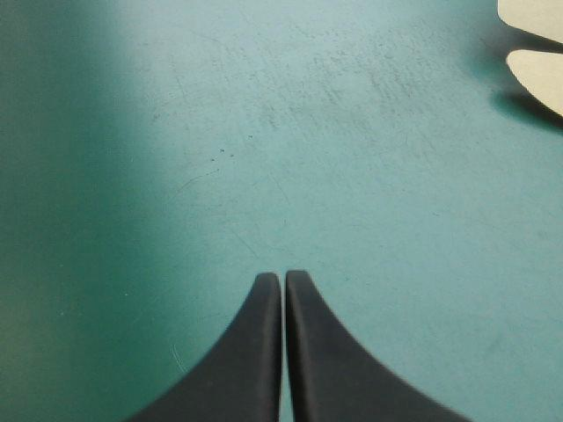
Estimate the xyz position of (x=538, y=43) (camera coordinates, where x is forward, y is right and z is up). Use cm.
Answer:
(49.4, 29.3, 16.4)

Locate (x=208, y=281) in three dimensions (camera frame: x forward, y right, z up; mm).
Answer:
(290, -47, -62)

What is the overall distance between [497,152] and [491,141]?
0.047ft

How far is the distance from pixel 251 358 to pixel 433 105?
39.2 cm

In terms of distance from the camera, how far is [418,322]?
0.273 metres

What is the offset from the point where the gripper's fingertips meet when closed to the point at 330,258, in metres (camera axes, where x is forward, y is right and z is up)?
(0.183, 0.035, -0.017)

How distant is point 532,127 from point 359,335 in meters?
0.265

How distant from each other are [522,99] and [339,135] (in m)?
0.189

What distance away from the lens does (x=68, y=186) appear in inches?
13.63

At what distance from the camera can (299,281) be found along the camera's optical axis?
4.26 inches

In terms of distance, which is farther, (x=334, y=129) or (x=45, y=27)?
(x=45, y=27)

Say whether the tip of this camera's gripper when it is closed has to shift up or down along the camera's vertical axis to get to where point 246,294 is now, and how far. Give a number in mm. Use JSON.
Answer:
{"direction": "down", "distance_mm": 37}

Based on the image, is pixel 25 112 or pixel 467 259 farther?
pixel 25 112

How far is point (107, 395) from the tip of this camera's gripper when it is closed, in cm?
17.6

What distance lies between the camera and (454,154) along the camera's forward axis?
0.373m

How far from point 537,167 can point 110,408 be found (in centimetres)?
35.7

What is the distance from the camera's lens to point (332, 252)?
30.6 centimetres

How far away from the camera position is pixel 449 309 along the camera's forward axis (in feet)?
0.912

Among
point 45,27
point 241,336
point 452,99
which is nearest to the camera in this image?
point 241,336

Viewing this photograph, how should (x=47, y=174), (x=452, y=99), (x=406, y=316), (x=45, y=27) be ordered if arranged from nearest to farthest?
(x=406, y=316), (x=47, y=174), (x=452, y=99), (x=45, y=27)

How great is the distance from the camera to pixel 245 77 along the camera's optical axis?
1.473 feet

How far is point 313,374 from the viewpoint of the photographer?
71 millimetres

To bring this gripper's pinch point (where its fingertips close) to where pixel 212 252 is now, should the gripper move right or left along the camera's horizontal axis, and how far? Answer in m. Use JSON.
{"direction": "left", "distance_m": 0.048}

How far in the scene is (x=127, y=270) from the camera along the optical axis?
29.6 cm

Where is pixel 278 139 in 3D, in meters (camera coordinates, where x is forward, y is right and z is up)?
(0.386, 0.000, 0.044)

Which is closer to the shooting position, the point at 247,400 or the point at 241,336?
the point at 247,400

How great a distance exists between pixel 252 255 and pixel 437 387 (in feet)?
0.452
